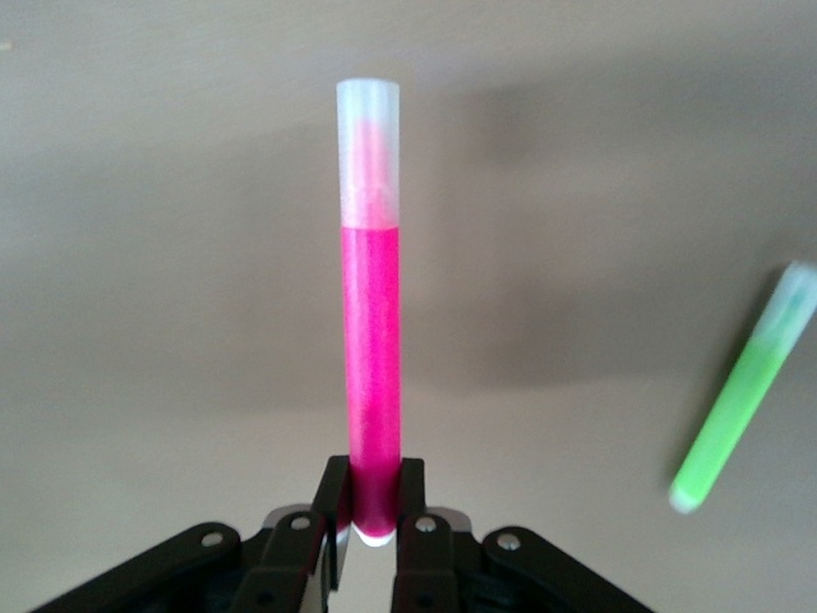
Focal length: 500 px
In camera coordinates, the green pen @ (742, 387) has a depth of 21.7 cm.
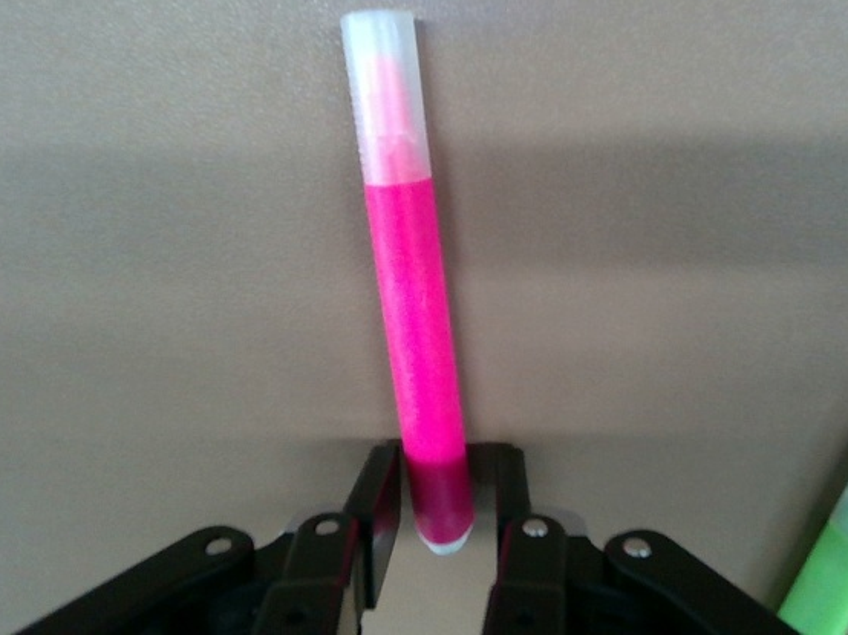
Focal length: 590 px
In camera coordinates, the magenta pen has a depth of 13.4 cm.
